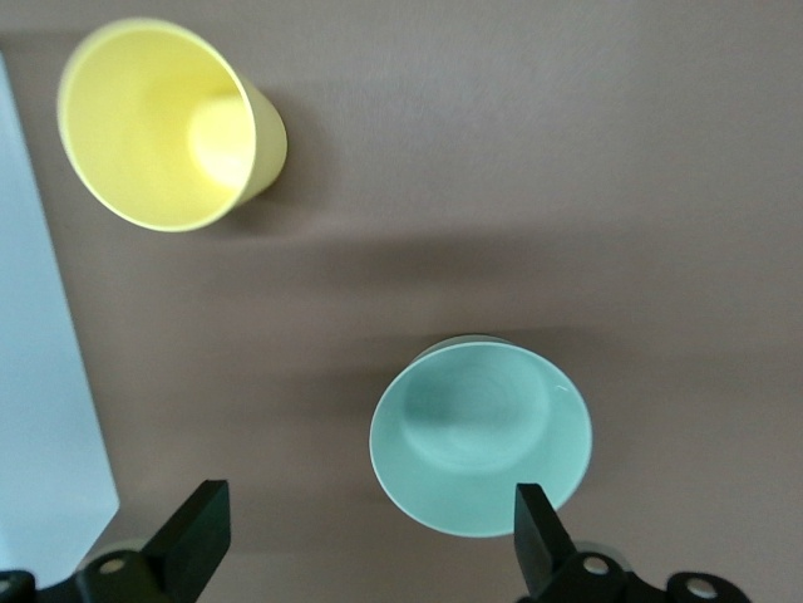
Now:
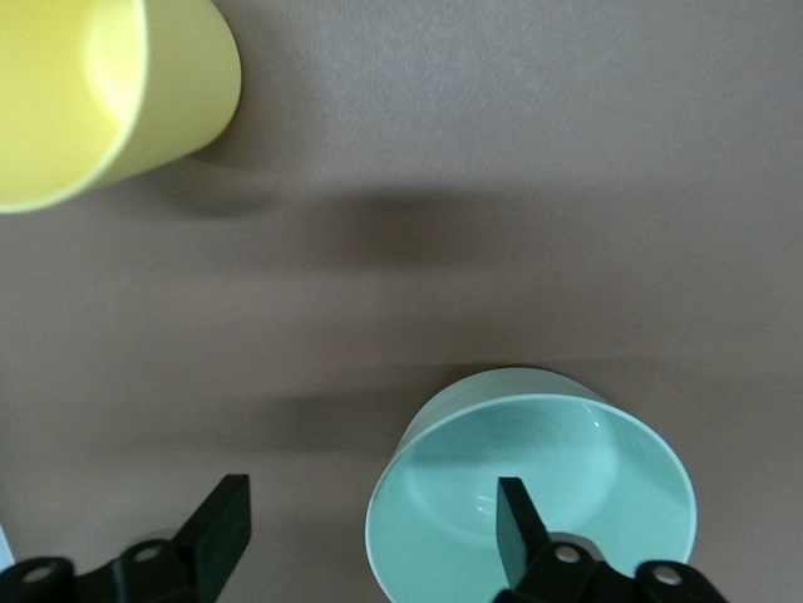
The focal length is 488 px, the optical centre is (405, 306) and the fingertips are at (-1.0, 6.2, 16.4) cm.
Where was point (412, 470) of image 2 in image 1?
[402, 411]
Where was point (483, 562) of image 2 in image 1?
[457, 482]
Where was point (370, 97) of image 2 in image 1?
[369, 156]
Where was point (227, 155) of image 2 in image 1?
[276, 193]
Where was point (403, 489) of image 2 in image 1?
[395, 424]
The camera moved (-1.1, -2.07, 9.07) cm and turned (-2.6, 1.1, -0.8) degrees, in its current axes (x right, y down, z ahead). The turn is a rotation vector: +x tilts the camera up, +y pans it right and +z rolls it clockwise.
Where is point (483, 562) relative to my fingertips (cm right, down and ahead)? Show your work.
Match in image 1: (457, 482)
Lens distortion: small
Without the rotation = (457, 482) rotated by (2.6, -1.1, 0.8) degrees = (445, 458)
Parallax in y = 458 − 562 = -104 px
Pixels from centre = 458 − 306 = 152 px
Depth = (focal length × move down − pixels from centre × move ahead) / parallax = (488 × (-2.07) − 152 × 9.07) / (-104) = (-1010.16 − 1378.64) / (-104) = -2388.8 / (-104) = 23.0 cm
Right of the camera = (x − centre x) × depth / focal length = (483 − 405) × 23.0 / 488 = 3.7 cm
Down from the camera = (y − centre y) × depth / focal length = (562 − 306) × 23.0 / 488 = 12.1 cm
From the fingertips = (right, down, depth) − fingertips = (3.7, 12.1, 23.0) − (-1.0, 6.2, 16.4) = (4.7, 5.9, 6.6) cm
Between the fingers? no
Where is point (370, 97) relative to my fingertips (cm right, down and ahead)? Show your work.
Match in image 1: (369, 156)
Lens distortion: small
Without the rotation = (369, 156) rotated by (2.6, -1.1, 0.8) degrees = (361, 131)
Parallax in y = 131 − 97 = 34 px
Pixels from centre = 131 − 306 = -175 px
Depth = (focal length × move down − pixels from centre × move ahead) / parallax = (488 × (-2.07) − (-175) × 9.07) / 34 = (-1010.16 − (-1587.25)) / 34 = 577.09 / 34 = 17.0 cm
Right of the camera = (x − centre x) × depth / focal length = (370 − 405) × 17.0 / 488 = -1.2 cm
Down from the camera = (y − centre y) × depth / focal length = (97 − 306) × 17.0 / 488 = -7.3 cm
From the fingertips = (right, down, depth) − fingertips = (-1.2, -7.3, 17.0) − (-1.0, 6.2, 16.4) = (-0.2, -13.5, 0.6) cm
Between the fingers? no
